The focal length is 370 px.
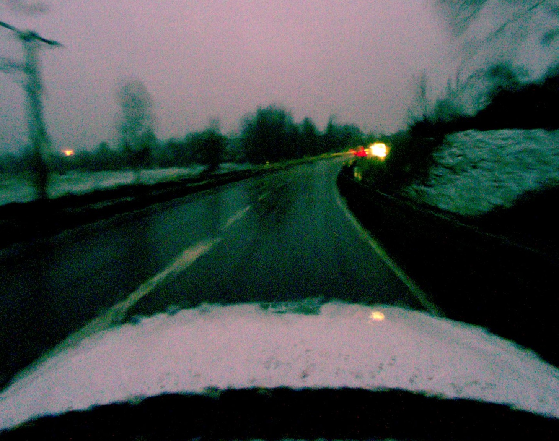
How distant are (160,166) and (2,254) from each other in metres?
10.5

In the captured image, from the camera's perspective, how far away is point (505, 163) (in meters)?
21.8

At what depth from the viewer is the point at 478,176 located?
22.1 metres

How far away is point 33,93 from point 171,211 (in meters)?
10.1

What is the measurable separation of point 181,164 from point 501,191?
17367 mm

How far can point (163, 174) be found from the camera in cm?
1672

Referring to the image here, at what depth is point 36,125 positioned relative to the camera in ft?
62.2

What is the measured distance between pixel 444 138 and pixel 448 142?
2.56 ft

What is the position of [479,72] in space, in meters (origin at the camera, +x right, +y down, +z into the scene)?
(5.65, -4.15, 9.93)

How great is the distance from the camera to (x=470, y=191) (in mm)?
21493

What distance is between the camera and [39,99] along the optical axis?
18839 millimetres

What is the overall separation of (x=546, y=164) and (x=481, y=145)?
12.7 feet

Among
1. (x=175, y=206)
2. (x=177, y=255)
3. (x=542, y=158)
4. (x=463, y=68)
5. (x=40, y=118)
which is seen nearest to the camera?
(x=177, y=255)

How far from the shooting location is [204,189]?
64.0 ft

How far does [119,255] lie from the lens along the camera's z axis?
632 centimetres

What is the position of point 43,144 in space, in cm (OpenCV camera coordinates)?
(-1248, -399, 1929)

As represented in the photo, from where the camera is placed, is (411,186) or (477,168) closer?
(477,168)

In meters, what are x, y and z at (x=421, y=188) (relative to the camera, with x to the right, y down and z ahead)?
(9.04, -2.05, 23.60)

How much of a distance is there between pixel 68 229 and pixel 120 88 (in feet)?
48.6

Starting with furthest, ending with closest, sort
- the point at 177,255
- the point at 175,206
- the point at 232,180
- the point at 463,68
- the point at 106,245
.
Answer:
1. the point at 232,180
2. the point at 175,206
3. the point at 463,68
4. the point at 106,245
5. the point at 177,255

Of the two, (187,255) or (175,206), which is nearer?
(187,255)

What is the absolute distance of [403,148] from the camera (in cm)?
3600

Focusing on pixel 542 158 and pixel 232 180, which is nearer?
pixel 542 158
